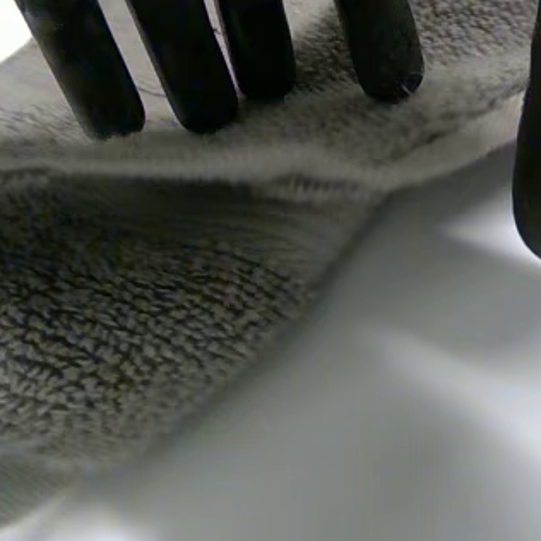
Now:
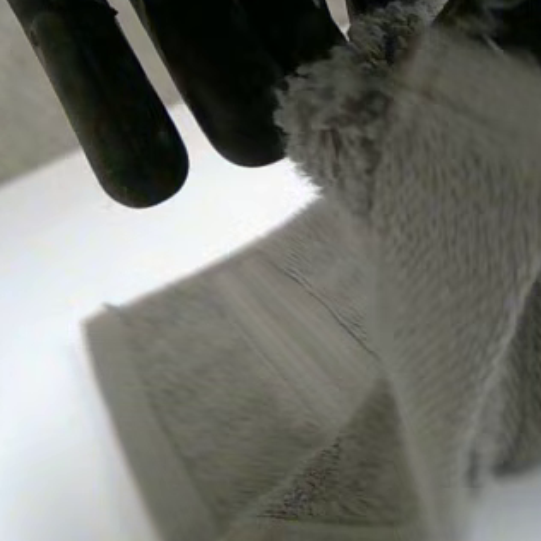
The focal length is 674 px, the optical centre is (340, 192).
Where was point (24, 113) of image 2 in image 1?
out of view
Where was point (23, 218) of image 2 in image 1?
out of view
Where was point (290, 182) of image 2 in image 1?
out of view
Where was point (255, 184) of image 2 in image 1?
out of view
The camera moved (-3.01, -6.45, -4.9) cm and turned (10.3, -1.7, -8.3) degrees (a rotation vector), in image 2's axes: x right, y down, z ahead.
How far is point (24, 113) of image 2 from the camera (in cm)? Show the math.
Same point in image 1: out of view, so can't triangulate
Depth ≈ 64.3 cm
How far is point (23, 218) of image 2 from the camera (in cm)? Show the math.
Same point in image 1: out of view, so can't triangulate
Depth ≈ 56.3 cm
